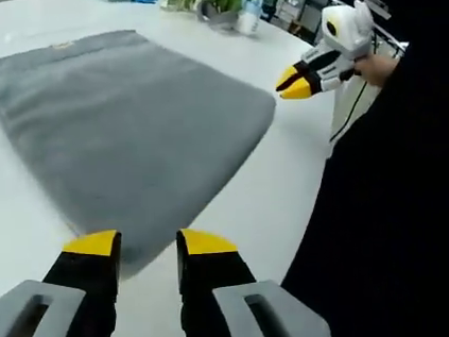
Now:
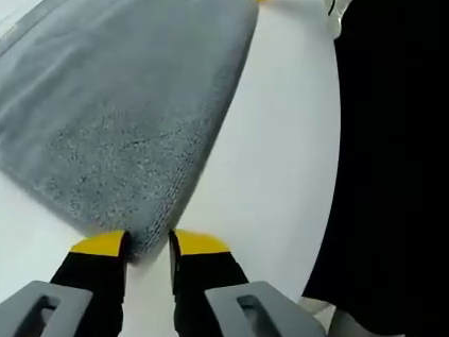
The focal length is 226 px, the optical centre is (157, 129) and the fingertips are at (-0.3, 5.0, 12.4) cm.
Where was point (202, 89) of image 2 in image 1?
[207, 169]
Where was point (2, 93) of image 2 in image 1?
[44, 95]
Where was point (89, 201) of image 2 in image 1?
[95, 215]
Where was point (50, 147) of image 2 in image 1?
[73, 160]
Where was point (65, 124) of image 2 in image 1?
[93, 149]
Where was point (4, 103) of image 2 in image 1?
[43, 104]
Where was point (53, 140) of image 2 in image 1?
[78, 157]
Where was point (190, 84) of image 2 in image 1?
[200, 161]
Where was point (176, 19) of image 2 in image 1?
[207, 105]
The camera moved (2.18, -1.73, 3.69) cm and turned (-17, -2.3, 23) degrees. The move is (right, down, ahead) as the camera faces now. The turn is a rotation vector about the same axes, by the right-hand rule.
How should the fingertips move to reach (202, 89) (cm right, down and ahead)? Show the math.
Match in image 1: (207, 169)
Lens distortion: too large to triangulate
Depth by eye ≈ 17.5 cm
Right of the camera = (x - centre x) * depth / focal length = (202 - 157) * 17.5 / 226 = 3.5 cm
Down from the camera = (y - centre y) * depth / focal length = (89 - 129) * 17.5 / 226 = -3.1 cm
Offset = (right, down, depth) - fingertips = (3.5, -3.1, 17.5) - (-0.3, 5.0, 12.4) = (3.8, -8.1, 5.1) cm
Would the fingertips close on that exact spot? no
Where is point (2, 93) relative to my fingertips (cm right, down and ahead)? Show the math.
Match in image 1: (44, 95)
Lens distortion: too large to triangulate
Depth by eye ≈ 20.4 cm
Right of the camera ≈ -17.0 cm
Down from the camera ≈ -4.0 cm
Offset = (right, down, depth) - fingertips = (-17.0, -4.0, 20.4) - (-0.3, 5.0, 12.4) = (-16.7, -9.0, 8.0) cm
Would the fingertips close on that exact spot? no
